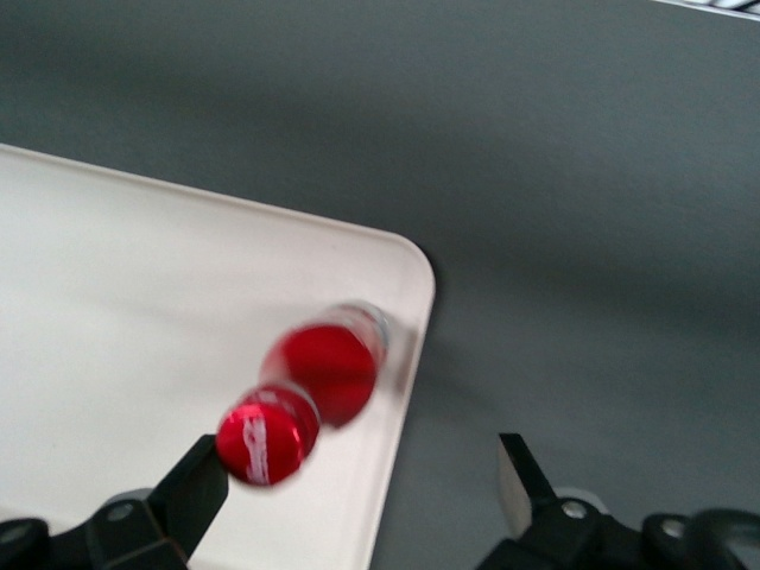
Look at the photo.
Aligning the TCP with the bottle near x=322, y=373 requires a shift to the left.
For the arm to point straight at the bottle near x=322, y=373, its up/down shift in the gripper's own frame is 1.4 cm up.
